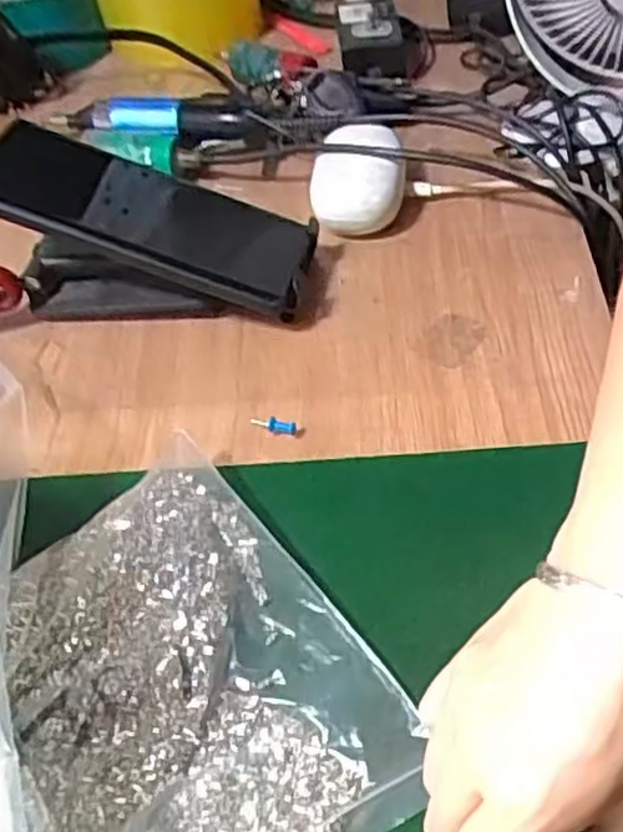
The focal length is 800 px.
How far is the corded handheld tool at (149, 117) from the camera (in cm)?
53.7
